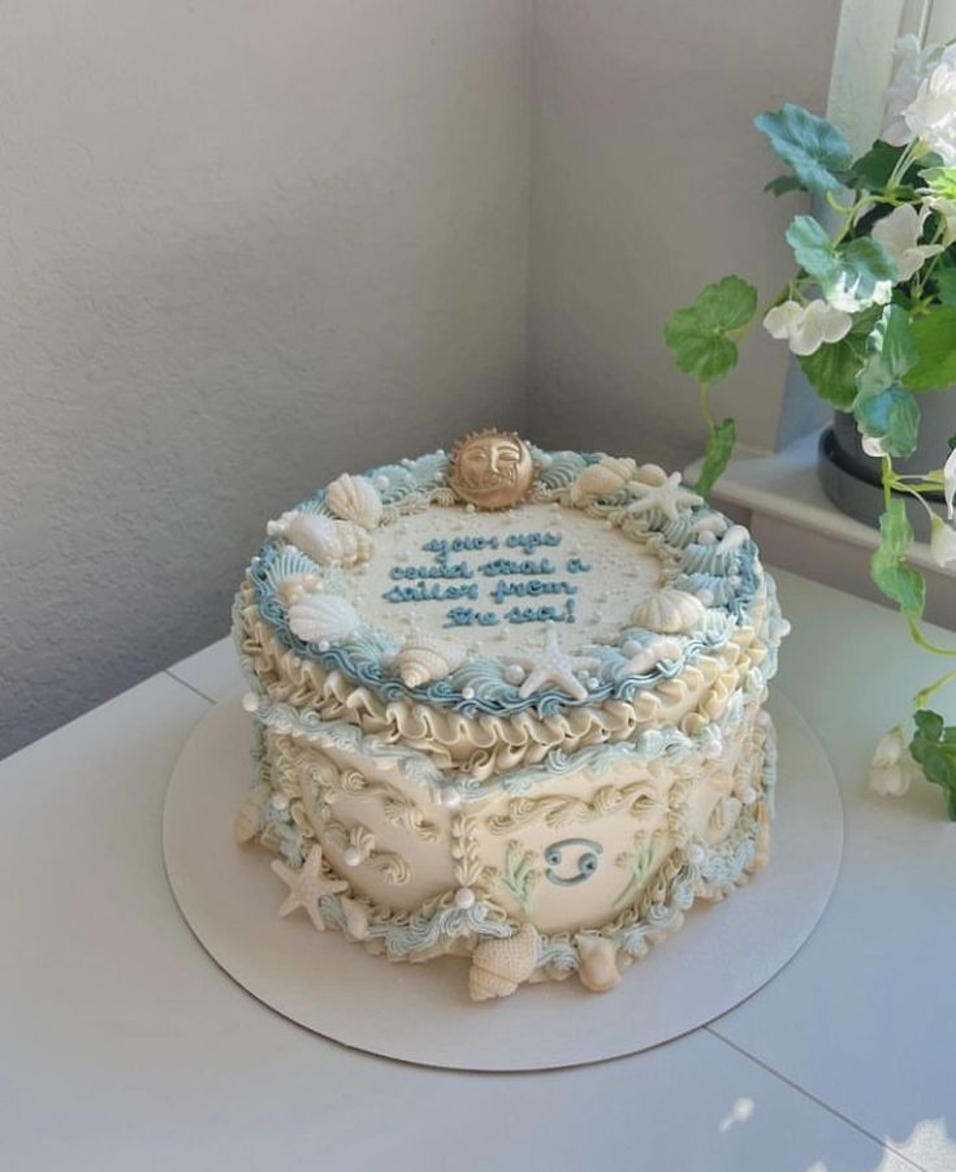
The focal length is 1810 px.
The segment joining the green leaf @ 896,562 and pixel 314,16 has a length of 0.35 m.
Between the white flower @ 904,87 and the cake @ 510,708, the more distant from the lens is the white flower.
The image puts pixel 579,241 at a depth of 0.93 m.
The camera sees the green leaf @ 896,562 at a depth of 0.68 m.
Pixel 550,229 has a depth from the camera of 0.95 m.
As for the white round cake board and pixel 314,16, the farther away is pixel 314,16.
